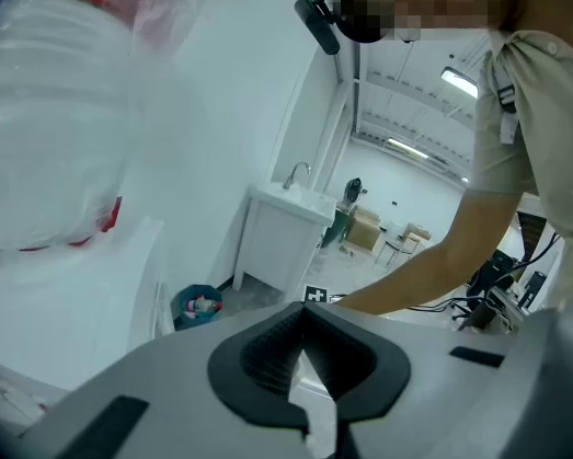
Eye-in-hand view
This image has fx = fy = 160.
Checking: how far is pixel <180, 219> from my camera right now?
Approximately 61.0 cm.
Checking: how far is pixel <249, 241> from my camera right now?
Approximately 114.9 cm.
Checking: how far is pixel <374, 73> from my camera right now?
Approximately 199.0 cm.
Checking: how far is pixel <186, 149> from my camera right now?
Approximately 47.5 cm.
